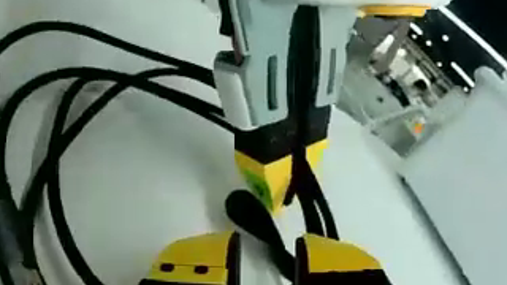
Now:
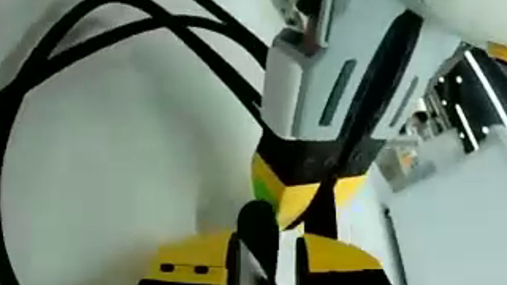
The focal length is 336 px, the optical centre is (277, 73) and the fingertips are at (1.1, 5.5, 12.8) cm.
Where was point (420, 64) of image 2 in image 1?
[331, 38]
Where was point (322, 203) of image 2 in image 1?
[302, 174]
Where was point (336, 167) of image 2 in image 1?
[298, 137]
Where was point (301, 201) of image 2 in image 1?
[283, 175]
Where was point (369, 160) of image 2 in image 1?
[325, 123]
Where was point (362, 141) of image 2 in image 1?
[310, 111]
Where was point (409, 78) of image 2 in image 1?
[327, 51]
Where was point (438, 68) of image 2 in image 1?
[348, 36]
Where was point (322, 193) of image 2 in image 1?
[298, 164]
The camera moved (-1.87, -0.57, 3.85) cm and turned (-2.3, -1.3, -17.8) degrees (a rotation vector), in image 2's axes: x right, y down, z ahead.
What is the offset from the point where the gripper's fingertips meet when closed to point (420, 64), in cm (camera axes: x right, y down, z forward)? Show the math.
Match in image 1: (331, 38)
Lens distortion: too large to triangulate
Depth by eye ≈ 13.3 cm
Right of the camera ≈ 6.1 cm
Down from the camera ≈ -0.4 cm
Offset = (right, down, depth) - fingertips = (6.1, -0.4, 13.3) - (1.1, 5.5, 12.8) = (5.0, -5.9, 0.5) cm
If I closed now, would that point be between the fingertips? no
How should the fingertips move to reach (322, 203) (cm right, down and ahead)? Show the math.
Match in image 1: (302, 174)
Lens distortion: small
With the camera's turn undone = (302, 174) rotated by (2.3, 1.3, 17.8) degrees = (280, 164)
Disparity in x = 280 - 322 = -42 px
Pixels from centre = 280 - 277 = 3 px
Depth = (focal length × move right - pixels from centre × move ahead) / disparity = (336 × (-1.87) - 3 × 3.85) / (-42) = (-628.32 - 11.55) / (-42) = -639.87 / (-42) = 15.2 cm
Right of the camera ≈ 2.2 cm
Down from the camera ≈ 6.3 cm
Offset = (right, down, depth) - fingertips = (2.2, 6.3, 15.2) - (1.1, 5.5, 12.8) = (1.1, 0.8, 2.4) cm
If I closed now, would that point be between the fingertips? no
